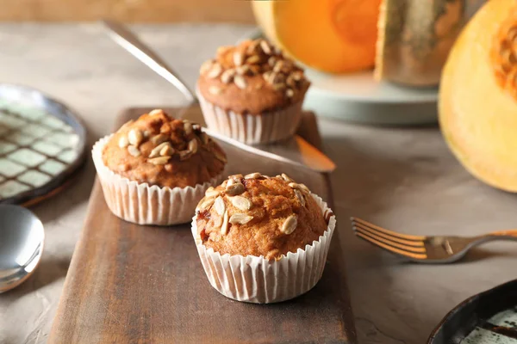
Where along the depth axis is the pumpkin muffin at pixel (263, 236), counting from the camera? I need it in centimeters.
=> around 50.0 centimeters
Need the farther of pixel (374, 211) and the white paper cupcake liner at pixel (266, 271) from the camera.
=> pixel (374, 211)
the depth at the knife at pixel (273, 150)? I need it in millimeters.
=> around 648 millimeters
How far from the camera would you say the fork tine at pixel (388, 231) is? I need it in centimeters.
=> around 57.5 centimeters
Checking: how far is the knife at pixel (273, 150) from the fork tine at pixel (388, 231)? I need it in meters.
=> around 0.105 meters
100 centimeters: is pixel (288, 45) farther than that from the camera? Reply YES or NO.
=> NO
